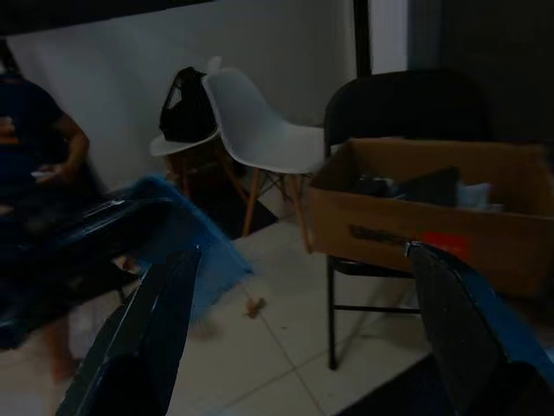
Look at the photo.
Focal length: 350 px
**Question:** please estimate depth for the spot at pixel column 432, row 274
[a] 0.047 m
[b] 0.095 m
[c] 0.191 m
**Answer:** [b]

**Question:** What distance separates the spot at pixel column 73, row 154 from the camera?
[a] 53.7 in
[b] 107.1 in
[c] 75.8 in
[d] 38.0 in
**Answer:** [a]

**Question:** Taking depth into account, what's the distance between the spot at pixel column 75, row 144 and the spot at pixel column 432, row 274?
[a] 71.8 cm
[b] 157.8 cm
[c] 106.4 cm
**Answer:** [b]

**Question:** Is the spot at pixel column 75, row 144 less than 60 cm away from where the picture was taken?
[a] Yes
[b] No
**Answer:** [b]

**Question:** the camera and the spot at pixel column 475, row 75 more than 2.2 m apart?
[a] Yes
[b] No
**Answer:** [b]

